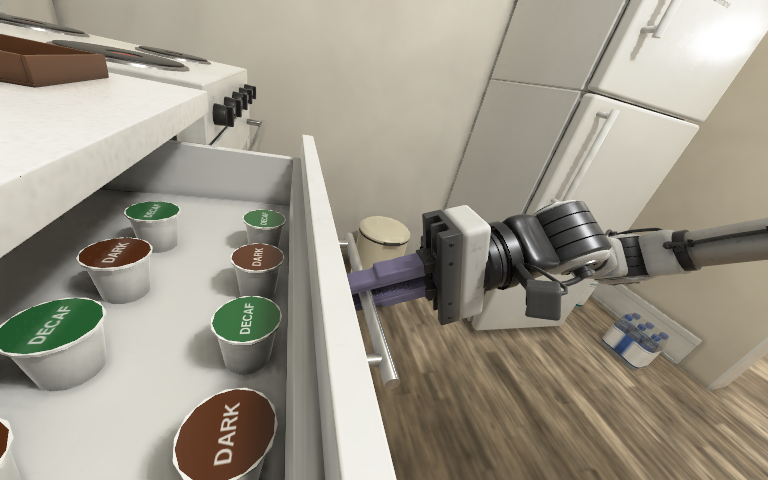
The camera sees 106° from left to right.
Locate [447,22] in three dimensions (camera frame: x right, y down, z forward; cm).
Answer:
(27.1, -92.7, 125.1)

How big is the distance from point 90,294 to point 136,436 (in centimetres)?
15.1

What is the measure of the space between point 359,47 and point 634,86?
98.8 centimetres

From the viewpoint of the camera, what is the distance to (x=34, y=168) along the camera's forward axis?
14.4 cm

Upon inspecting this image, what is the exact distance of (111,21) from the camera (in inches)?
39.25

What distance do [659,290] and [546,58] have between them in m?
1.466

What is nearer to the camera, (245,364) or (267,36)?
(245,364)

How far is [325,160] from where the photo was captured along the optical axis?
1423mm

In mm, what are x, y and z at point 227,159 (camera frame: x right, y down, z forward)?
(-228, -117, 428)

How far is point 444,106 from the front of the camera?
143.3cm

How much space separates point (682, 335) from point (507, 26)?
5.866 feet

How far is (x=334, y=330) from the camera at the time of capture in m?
0.140

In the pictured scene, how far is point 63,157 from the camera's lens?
0.162m

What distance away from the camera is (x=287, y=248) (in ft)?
1.248

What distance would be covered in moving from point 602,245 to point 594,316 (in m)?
1.928

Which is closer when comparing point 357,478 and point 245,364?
point 357,478

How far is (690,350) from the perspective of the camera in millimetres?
1509

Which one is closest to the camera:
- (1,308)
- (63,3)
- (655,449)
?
(1,308)

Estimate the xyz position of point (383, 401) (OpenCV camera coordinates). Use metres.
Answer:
(-0.002, 0.572, 1.041)

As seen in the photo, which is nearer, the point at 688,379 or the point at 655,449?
the point at 655,449

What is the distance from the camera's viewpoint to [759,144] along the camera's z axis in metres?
1.334

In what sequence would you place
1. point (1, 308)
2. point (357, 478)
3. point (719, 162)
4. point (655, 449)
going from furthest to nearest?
point (719, 162) > point (655, 449) > point (1, 308) > point (357, 478)

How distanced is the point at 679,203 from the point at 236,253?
7.199ft
